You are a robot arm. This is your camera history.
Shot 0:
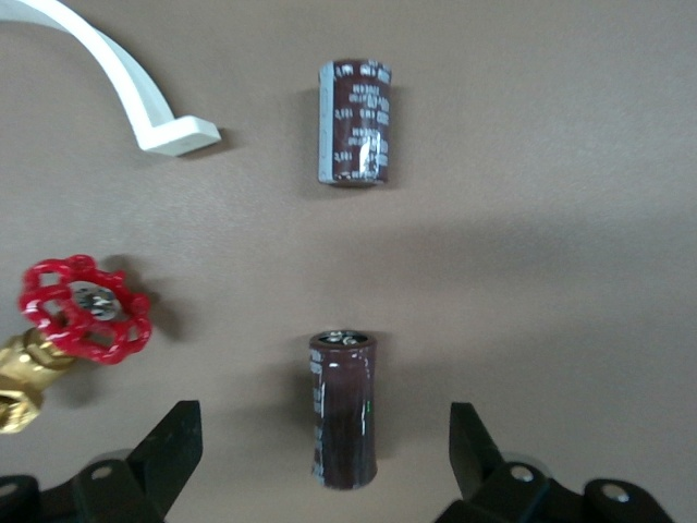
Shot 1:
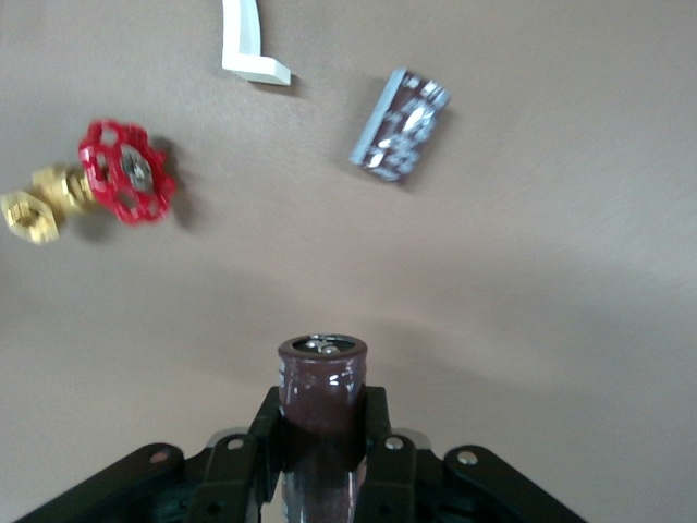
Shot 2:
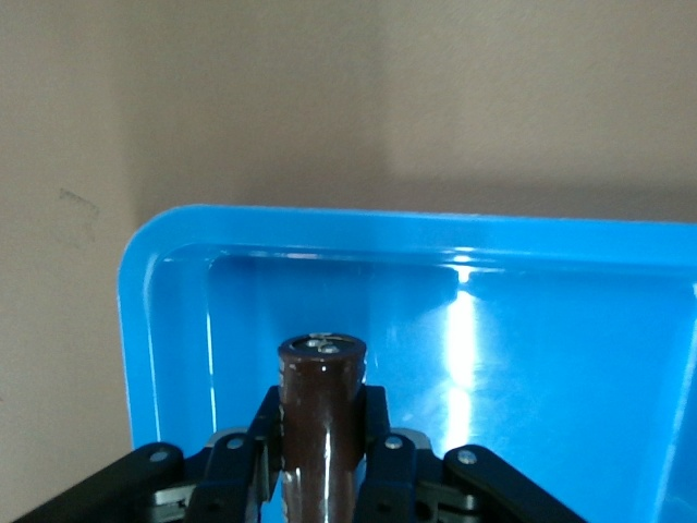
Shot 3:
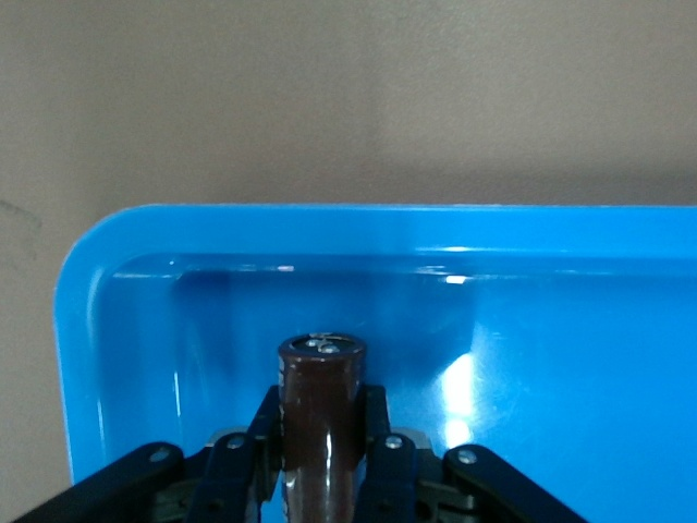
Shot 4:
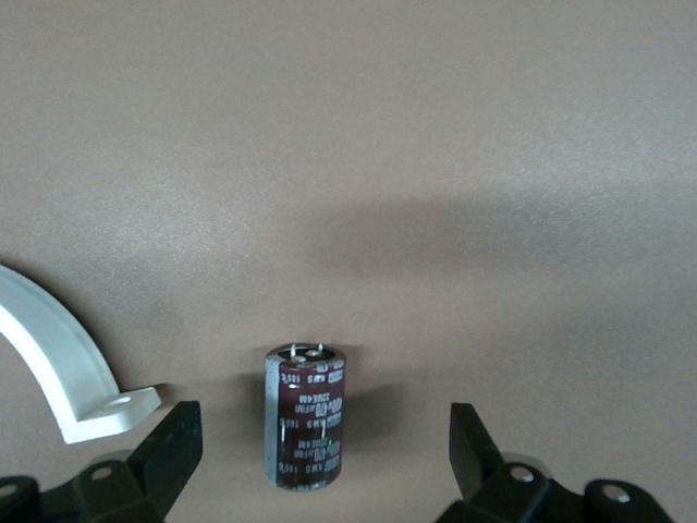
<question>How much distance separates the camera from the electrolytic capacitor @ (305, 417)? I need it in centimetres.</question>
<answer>Around 14.6 cm.</answer>
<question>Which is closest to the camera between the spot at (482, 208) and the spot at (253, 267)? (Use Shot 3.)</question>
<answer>The spot at (482, 208).</answer>
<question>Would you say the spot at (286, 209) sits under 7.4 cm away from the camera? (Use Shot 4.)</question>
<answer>No.</answer>
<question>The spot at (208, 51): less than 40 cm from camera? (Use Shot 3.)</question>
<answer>Yes.</answer>
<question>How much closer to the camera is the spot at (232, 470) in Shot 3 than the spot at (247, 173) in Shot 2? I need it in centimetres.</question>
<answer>7.9 cm.</answer>
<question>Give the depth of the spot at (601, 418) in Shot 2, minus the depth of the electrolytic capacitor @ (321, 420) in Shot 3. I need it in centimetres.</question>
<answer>6.0 cm.</answer>
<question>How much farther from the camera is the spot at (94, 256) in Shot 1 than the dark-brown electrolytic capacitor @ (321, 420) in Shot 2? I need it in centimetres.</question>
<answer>11.0 cm.</answer>
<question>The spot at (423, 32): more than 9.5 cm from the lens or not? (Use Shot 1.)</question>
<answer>Yes.</answer>
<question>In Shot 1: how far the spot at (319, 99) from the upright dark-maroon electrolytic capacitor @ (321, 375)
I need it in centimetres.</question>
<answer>Around 14.7 cm.</answer>
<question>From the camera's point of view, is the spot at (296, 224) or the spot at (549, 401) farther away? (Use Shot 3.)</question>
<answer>The spot at (549, 401).</answer>
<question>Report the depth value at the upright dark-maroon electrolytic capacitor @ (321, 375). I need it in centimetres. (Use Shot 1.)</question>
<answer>Around 12.7 cm.</answer>
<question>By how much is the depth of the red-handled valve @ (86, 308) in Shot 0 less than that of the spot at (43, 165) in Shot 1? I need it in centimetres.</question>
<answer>7.2 cm.</answer>
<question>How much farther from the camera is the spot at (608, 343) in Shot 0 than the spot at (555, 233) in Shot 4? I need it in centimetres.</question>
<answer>2.8 cm.</answer>
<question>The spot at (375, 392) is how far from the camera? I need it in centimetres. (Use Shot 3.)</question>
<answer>Around 15.4 cm.</answer>
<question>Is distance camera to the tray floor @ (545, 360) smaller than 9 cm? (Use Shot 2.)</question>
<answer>No.</answer>
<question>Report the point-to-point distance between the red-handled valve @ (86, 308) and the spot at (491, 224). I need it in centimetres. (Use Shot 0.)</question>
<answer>Around 17.3 cm.</answer>
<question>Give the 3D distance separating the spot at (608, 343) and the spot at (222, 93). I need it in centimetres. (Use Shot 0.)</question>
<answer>Around 21.4 cm.</answer>
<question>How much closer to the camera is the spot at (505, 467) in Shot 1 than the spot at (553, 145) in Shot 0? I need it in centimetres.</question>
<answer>8.5 cm.</answer>
